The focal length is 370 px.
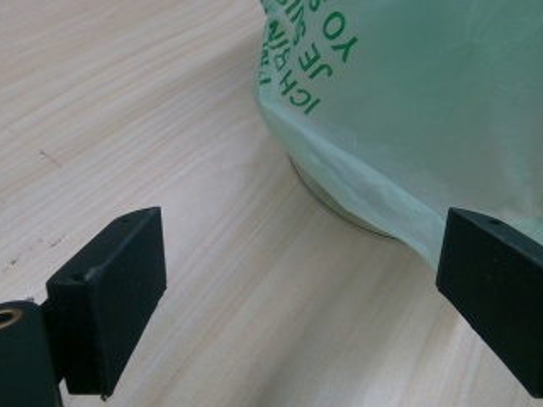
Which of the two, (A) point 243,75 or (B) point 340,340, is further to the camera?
(A) point 243,75

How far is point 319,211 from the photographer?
0.710ft

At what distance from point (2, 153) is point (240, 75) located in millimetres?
163

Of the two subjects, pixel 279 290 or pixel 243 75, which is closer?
pixel 279 290

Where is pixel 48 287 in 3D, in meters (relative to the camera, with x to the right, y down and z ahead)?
(-0.039, 0.015, 0.064)

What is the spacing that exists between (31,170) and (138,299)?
16.5 centimetres

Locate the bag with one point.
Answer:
(486, 102)

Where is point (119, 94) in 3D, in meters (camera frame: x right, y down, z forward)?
(-0.103, -0.075, 0.250)

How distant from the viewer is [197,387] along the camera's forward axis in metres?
0.154

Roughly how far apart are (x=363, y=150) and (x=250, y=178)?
3.14 inches

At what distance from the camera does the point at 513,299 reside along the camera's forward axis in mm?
77

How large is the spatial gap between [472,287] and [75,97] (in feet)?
0.825

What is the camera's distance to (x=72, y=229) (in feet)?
0.614

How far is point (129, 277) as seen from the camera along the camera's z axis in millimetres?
79

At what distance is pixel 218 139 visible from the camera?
0.779 ft

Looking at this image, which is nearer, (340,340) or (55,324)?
(55,324)

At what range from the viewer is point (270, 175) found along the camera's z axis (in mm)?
226

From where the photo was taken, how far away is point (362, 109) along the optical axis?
0.158 m
